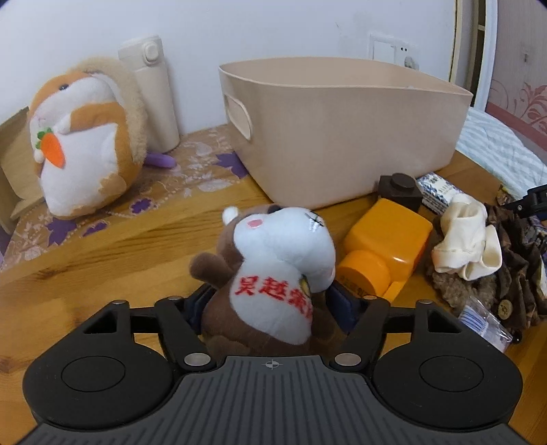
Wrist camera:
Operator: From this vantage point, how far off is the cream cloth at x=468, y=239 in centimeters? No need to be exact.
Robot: 12
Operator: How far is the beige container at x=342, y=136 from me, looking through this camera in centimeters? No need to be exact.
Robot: 18
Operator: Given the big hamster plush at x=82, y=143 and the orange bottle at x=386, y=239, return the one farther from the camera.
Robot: big hamster plush
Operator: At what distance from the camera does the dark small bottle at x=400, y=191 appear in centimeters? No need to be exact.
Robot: 19
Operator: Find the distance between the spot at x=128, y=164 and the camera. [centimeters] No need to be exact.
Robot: 22
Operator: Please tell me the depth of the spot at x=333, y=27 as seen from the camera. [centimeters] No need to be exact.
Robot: 37
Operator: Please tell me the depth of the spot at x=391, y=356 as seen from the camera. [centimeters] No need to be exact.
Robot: 6
